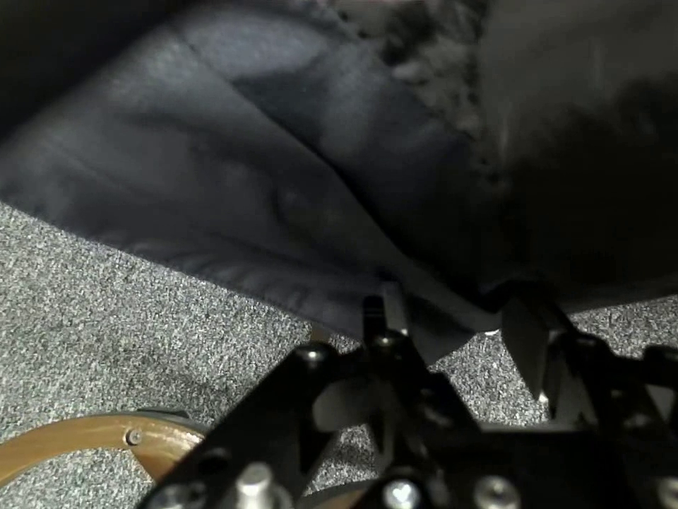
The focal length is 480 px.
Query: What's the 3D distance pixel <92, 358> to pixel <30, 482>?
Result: About 0.225 meters
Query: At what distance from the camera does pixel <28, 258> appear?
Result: About 0.941 meters
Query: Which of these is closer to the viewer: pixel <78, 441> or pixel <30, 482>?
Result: Pixel <78, 441>
